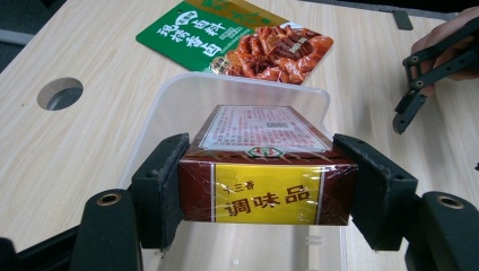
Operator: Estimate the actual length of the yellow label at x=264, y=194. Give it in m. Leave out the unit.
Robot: 0.03
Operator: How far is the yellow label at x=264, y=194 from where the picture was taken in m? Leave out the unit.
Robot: 0.08
